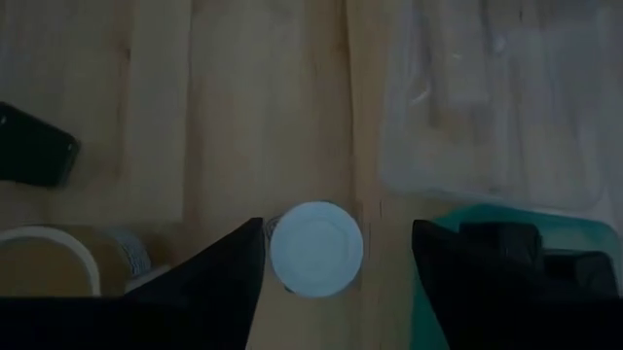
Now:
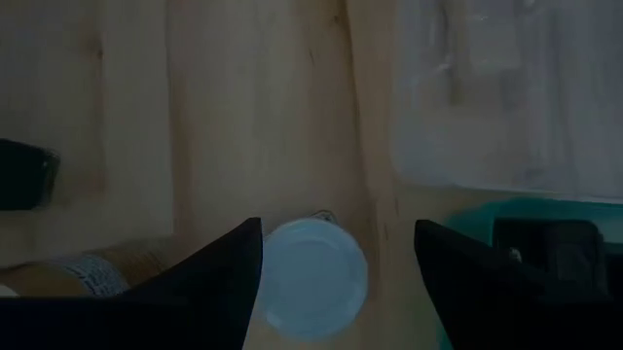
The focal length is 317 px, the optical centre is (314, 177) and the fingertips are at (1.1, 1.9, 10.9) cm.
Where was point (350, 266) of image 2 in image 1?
[348, 245]
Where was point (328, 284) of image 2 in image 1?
[331, 255]
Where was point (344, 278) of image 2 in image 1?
[344, 250]
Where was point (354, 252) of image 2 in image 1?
[354, 233]
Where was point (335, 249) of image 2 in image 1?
[336, 230]
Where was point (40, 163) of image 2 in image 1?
[66, 145]
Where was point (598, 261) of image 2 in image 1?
[536, 256]
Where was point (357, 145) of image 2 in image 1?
[350, 153]
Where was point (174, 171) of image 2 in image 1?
[187, 164]
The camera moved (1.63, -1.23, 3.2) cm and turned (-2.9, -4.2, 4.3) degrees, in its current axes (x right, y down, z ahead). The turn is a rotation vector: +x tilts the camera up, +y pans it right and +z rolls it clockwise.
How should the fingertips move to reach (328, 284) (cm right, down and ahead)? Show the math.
Same point in image 1: (331, 255)
Lens distortion: small
Corrected for the turn = (331, 255) rotated by (2.9, 4.2, -4.3) degrees = (359, 236)
Parallax in y = 236 - 284 = -48 px
Pixels from centre = 236 - 177 = 59 px
Depth = (focal length * move down - pixels from centre * move ahead) / parallax = (317 * (-1.23) - 59 * 3.2) / (-48) = (-389.91 - 188.8) / (-48) = -578.71 / (-48) = 12.1 cm
Right of the camera = (x - centre x) * depth / focal length = (328 - 314) * 12.1 / 317 = 0.5 cm
Down from the camera = (y - centre y) * depth / focal length = (284 - 177) * 12.1 / 317 = 4.1 cm
Offset = (right, down, depth) - fingertips = (0.5, 4.1, 12.1) - (1.1, 1.9, 10.9) = (-0.6, 2.2, 1.2) cm
Between the fingers? no
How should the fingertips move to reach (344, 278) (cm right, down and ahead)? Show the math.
Same point in image 1: (344, 250)
Lens distortion: small
Corrected for the turn = (344, 250) rotated by (2.9, 4.2, -4.3) degrees = (372, 231)
Parallax in y = 231 - 278 = -47 px
Pixels from centre = 231 - 177 = 54 px
Depth = (focal length * move down - pixels from centre * move ahead) / parallax = (317 * (-1.23) - 54 * 3.2) / (-47) = (-389.91 - 172.8) / (-47) = -562.71 / (-47) = 12.0 cm
Right of the camera = (x - centre x) * depth / focal length = (344 - 314) * 12.0 / 317 = 1.1 cm
Down from the camera = (y - centre y) * depth / focal length = (278 - 177) * 12.0 / 317 = 3.8 cm
Offset = (right, down, depth) - fingertips = (1.1, 3.8, 12.0) - (1.1, 1.9, 10.9) = (0.0, 1.9, 1.1) cm
Between the fingers? no
